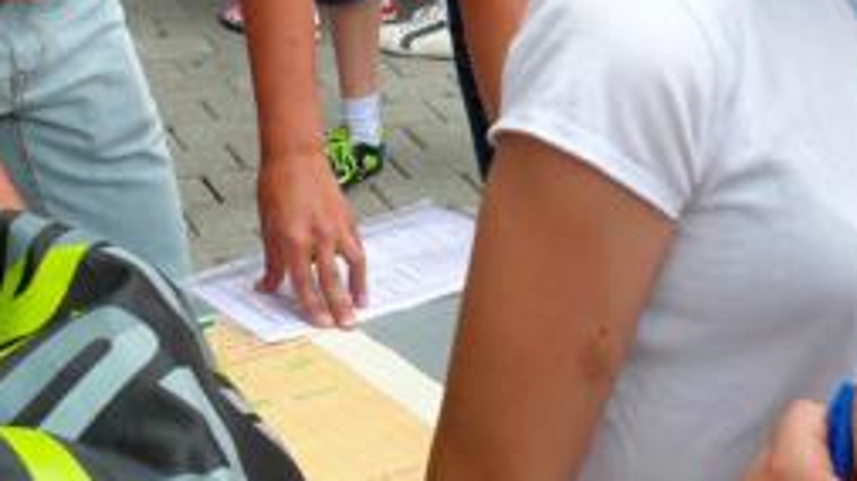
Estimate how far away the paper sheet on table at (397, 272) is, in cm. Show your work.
Edge pixels: (205, 307), (473, 222)
Actual size ≈ 33.1 cm
Size in pixels = √((473 - 205)² + (307 - 222)²) = 281 px
Focal length ≈ 2220 px
Depth = focal length × actual size / size in pixels = 2220 × 33.1 / 281 = 261.5 cm
